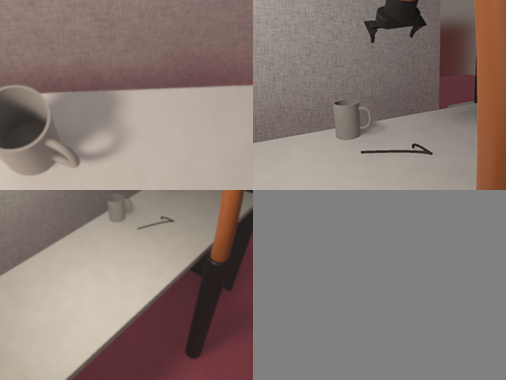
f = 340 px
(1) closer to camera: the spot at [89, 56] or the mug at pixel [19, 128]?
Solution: mug at pixel [19, 128]
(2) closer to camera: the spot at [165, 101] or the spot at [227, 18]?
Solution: spot at [165, 101]
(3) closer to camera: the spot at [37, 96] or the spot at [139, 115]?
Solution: spot at [37, 96]
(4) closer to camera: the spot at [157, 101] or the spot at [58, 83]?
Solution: spot at [157, 101]
